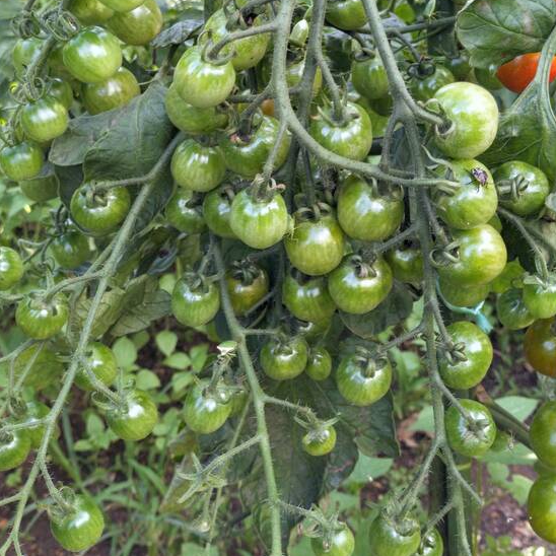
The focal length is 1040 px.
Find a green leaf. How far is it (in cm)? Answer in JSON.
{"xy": [132, 138], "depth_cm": 43.0}
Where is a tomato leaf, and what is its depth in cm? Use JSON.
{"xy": [508, 20], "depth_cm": 43.5}
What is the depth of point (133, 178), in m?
0.433
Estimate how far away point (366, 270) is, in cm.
39.7
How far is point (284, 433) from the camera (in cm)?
47.2
